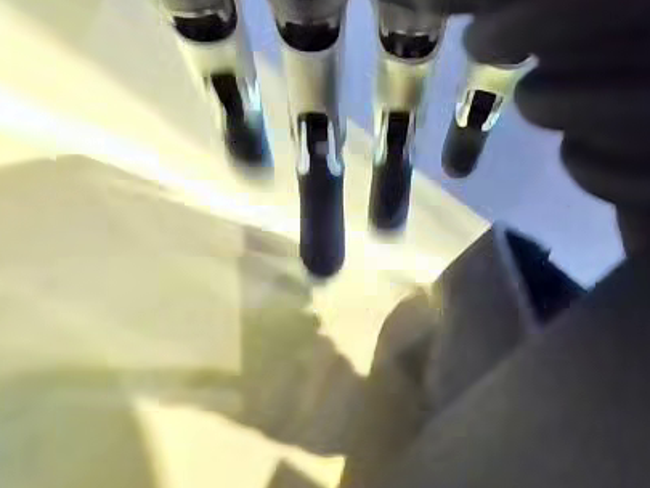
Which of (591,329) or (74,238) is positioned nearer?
(591,329)

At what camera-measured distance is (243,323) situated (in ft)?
0.487

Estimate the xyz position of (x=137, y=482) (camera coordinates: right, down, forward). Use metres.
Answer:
(-0.026, 0.033, 0.068)

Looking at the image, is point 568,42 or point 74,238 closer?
point 568,42

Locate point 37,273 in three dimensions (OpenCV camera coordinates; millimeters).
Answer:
(-53, 6, 98)

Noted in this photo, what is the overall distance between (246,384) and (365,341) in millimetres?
64

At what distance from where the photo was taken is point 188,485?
7.4 cm

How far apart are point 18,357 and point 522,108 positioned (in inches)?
3.27

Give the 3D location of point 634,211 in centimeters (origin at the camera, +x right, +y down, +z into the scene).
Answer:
(3.8, -0.4, 6.0)

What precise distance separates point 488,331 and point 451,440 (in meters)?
0.028

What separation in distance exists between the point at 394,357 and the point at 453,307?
7.0cm

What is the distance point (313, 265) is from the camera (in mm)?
143

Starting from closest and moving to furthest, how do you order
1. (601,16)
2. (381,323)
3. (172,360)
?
(601,16), (172,360), (381,323)

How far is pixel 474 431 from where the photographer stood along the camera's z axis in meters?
0.058

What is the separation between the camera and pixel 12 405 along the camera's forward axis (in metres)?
0.078

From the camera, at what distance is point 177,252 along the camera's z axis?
0.509 feet

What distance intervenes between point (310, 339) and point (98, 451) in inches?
3.13

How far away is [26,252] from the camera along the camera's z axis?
101 mm

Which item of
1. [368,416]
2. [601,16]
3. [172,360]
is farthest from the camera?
[368,416]

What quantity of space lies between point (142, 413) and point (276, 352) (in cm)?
6.5

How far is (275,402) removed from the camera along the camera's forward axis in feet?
0.342

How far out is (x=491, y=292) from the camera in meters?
0.091

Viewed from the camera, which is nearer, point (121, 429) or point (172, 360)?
point (121, 429)
